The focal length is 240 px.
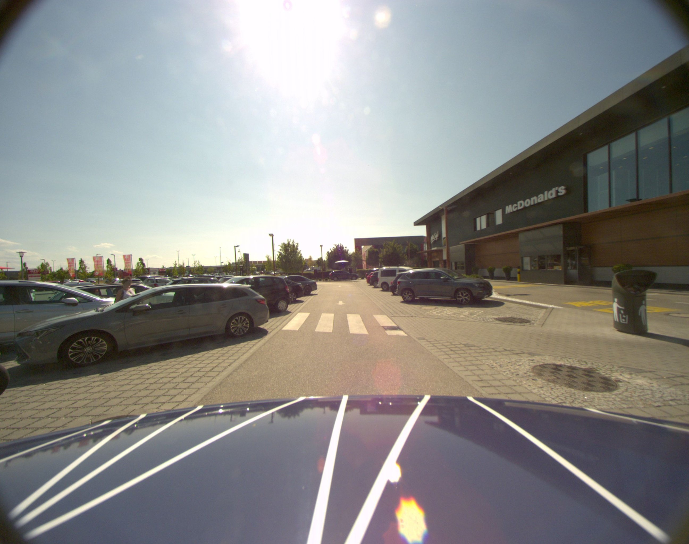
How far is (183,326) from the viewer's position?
17.7 feet

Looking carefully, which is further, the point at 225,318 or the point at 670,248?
the point at 670,248

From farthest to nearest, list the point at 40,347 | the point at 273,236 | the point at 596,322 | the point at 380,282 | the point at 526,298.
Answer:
the point at 273,236 → the point at 380,282 → the point at 526,298 → the point at 596,322 → the point at 40,347

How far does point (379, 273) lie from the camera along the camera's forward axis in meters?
19.2

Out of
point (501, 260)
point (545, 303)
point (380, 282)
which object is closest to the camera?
point (545, 303)

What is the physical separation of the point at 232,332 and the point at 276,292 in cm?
395

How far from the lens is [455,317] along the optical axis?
28.0 ft

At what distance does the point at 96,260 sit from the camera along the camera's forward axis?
49903 mm

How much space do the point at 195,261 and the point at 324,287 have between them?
3361 cm

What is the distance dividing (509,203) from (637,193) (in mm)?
9058

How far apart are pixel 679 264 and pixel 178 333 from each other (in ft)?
62.8

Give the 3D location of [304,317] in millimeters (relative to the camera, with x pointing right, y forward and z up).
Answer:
(-1650, 9667, -1687)

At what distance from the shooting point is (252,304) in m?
6.61

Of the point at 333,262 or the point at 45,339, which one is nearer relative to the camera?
the point at 45,339

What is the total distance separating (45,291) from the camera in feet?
19.3

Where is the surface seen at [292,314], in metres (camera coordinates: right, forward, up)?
(-2.32, 10.51, -1.71)

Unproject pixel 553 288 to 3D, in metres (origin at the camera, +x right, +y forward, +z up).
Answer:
(12.75, 14.88, -0.86)

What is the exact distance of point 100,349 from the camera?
14.6 feet

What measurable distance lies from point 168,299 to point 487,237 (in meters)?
23.6

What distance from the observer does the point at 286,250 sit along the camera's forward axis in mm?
25979

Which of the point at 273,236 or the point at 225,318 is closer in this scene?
the point at 225,318

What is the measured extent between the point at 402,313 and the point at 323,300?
19.7ft

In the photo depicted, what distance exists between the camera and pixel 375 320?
350 inches
